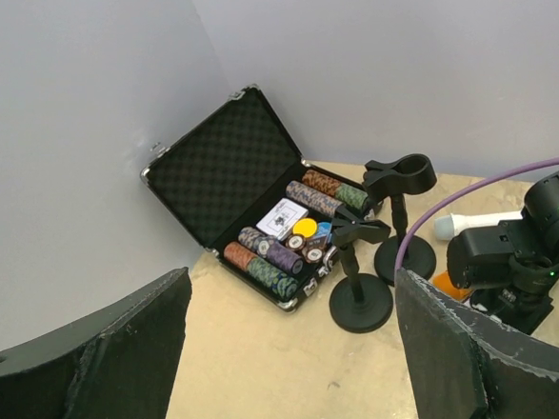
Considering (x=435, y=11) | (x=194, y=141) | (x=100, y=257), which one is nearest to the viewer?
(x=435, y=11)

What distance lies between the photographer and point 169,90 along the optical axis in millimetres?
814

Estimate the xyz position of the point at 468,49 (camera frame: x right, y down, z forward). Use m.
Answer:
(0.313, -0.264, 0.651)

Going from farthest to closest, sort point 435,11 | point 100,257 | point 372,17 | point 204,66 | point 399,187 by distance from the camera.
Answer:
point 204,66
point 100,257
point 372,17
point 435,11
point 399,187

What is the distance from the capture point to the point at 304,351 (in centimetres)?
67.6

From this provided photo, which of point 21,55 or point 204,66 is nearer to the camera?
point 21,55

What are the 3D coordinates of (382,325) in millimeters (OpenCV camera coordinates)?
(171, 191, 664)

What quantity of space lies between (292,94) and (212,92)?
6.96 inches

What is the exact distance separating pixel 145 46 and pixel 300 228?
441mm

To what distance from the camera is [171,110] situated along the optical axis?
2.710 feet

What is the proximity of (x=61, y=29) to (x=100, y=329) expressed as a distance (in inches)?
26.59

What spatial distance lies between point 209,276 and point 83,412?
0.775 metres

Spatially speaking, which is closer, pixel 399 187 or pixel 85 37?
pixel 399 187

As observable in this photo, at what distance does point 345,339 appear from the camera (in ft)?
2.193

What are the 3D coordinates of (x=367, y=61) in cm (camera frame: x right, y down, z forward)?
(16.4, -27.6, 75.1)

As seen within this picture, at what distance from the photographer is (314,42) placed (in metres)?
0.772

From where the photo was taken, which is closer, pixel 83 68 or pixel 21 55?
pixel 21 55

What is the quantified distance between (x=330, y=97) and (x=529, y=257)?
565 mm

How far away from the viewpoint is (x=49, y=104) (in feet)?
2.073

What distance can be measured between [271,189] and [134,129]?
11.63 inches

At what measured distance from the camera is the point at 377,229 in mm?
539

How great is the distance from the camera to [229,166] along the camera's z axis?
841 millimetres

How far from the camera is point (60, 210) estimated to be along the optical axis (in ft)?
2.180
